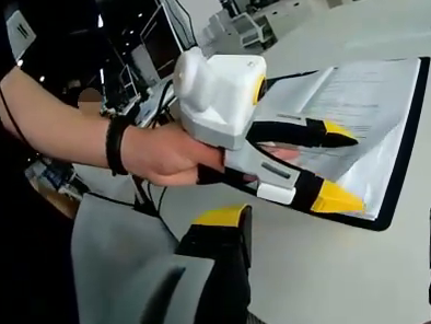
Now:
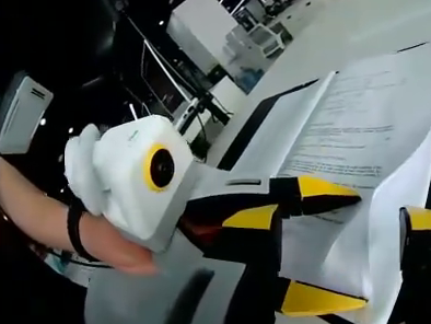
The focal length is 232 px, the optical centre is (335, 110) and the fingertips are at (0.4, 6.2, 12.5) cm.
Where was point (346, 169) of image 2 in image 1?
[345, 126]
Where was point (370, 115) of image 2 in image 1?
[363, 97]
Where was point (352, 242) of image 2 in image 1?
[358, 169]
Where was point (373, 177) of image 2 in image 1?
[366, 132]
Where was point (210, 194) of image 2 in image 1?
[269, 120]
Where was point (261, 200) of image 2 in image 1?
[301, 130]
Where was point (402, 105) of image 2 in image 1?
[385, 96]
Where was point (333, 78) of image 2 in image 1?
[332, 71]
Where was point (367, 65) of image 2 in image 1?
[360, 65]
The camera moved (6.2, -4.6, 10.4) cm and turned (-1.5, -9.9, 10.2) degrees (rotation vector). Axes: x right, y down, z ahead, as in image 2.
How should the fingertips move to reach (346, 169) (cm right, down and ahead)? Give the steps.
In image 1: (345, 126)
Lens distortion: small
Corrected for the turn = (345, 126) rotated by (1.5, 9.9, -10.2) degrees = (388, 115)
Shift in y = 115 - 169 = -54 px
Pixels from centre = 115 - 110 = 5 px
Depth = (focal length · move down - pixels from centre · move ahead) / shift = (232 · (-4.6) - 5 · 10.4) / (-54) = (-1067.2 - 52) / (-54) = -1119.2 / (-54) = 20.7 cm
Right of the camera ≈ 0.9 cm
Down from the camera ≈ 5.4 cm
From the fingertips = (right, down, depth) - fingertips = (0.9, 5.4, 20.7) - (0.4, 6.2, 12.5) = (0.5, -0.8, 8.2) cm
Would closing now pinch that exact spot? no
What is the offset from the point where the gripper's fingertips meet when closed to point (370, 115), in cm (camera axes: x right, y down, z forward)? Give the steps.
In image 1: (363, 97)
Lens distortion: small
Corrected for the turn = (363, 97) rotated by (1.5, 9.9, -10.2) degrees = (401, 82)
Shift in y = 82 - 115 = -33 px
Pixels from centre = 82 - 110 = -28 px
Depth = (focal length · move down - pixels from centre · move ahead) / shift = (232 · (-4.6) - (-28) · 10.4) / (-33) = (-1067.2 - (-291.2)) / (-33) = -776 / (-33) = 23.5 cm
Right of the camera = (x - centre x) · depth / focal length = (370 - 335) · 23.5 / 232 = 3.5 cm
Down from the camera = (y - centre y) · depth / focal length = (115 - 110) · 23.5 / 232 = 0.5 cm
From the fingertips = (right, down, depth) - fingertips = (3.5, 0.5, 23.5) - (0.4, 6.2, 12.5) = (3.1, -5.7, 11.0) cm
Would closing now pinch that exact spot? no
